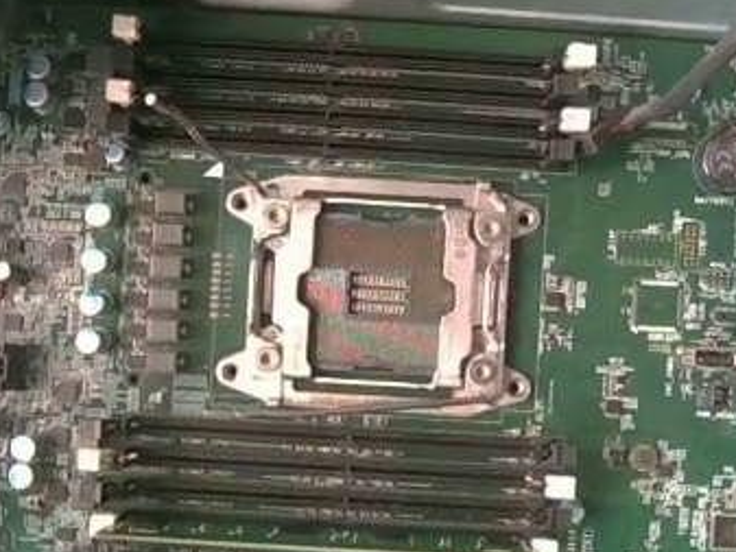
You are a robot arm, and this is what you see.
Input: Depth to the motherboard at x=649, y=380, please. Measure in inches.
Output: 11.0 in
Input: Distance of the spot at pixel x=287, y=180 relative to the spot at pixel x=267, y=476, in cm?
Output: 9.8 cm
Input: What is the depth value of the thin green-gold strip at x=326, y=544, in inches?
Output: 10.9 in
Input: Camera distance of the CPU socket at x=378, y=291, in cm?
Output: 28.2 cm
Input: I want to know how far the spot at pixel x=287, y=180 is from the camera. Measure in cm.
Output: 28.6 cm
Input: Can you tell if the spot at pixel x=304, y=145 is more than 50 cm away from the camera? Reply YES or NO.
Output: NO
